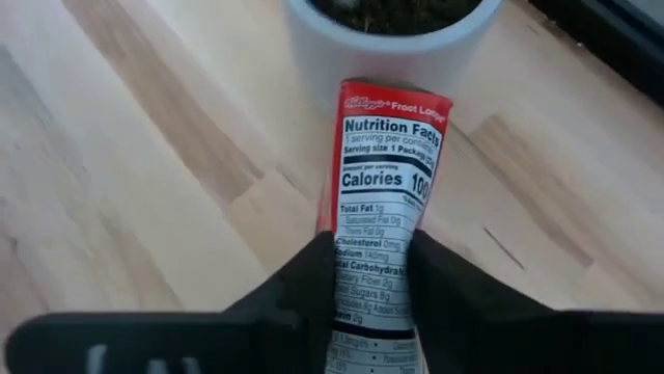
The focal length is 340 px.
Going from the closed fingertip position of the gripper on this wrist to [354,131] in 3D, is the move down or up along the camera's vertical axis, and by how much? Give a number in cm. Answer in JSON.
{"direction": "up", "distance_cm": 3.6}

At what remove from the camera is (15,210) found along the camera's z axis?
0.19m

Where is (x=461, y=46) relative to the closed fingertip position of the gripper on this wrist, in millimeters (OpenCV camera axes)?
(39, -74, 22)

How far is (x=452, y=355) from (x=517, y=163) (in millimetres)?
144

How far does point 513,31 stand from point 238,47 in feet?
0.57

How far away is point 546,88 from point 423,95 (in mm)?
137

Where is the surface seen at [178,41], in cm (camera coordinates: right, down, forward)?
(-10.3, -9.7, 22.1)

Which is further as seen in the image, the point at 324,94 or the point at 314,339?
the point at 324,94

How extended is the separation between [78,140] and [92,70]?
1.97 inches

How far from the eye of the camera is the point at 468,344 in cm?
6.6

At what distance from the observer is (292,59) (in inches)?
8.32

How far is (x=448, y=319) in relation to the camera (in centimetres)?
7.4

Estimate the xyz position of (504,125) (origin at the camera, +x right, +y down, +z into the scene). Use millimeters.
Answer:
(97, -36, 192)

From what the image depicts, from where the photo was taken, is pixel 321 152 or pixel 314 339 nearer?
pixel 314 339

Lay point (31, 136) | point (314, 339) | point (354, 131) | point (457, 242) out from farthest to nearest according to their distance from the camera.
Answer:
point (31, 136), point (457, 242), point (354, 131), point (314, 339)

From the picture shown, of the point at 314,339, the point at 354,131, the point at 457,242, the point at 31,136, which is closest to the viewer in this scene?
the point at 314,339

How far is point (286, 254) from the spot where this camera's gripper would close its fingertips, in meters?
0.08

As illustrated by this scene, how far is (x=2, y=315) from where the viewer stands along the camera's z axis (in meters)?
0.18

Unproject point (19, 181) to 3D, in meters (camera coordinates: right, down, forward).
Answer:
(-0.188, -0.004, 0.198)

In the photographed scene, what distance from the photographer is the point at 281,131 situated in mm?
199

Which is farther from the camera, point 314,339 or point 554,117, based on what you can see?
point 554,117

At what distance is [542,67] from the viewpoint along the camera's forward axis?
202 millimetres

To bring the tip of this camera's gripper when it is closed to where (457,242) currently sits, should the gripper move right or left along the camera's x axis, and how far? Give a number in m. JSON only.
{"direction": "right", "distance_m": 0.053}

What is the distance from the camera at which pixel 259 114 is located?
0.665ft

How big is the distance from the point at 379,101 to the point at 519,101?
0.13 meters

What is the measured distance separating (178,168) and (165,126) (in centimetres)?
3.0

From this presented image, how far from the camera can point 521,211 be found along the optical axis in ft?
0.58
